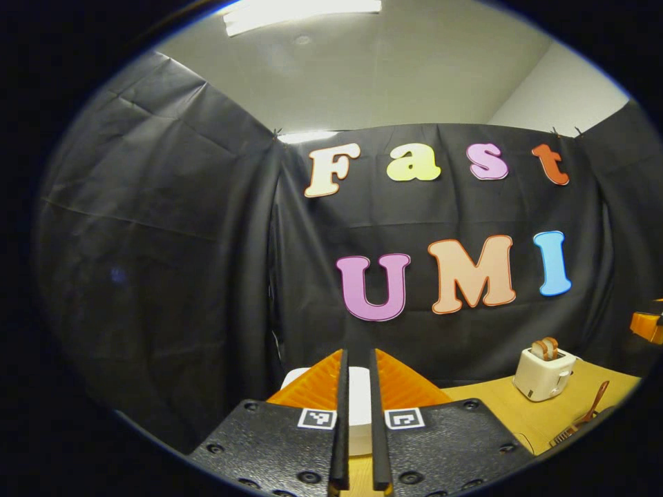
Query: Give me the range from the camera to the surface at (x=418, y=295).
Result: Approx. 726 mm
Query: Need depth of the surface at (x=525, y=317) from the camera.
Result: Approx. 538 mm
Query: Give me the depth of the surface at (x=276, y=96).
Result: Approx. 1151 mm
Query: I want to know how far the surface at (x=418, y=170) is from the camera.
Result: Approx. 815 mm
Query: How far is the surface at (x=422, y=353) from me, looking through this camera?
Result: Approx. 687 mm
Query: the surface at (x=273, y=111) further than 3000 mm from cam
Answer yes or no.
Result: No
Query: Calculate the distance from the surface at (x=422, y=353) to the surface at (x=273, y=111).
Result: Approx. 1828 mm
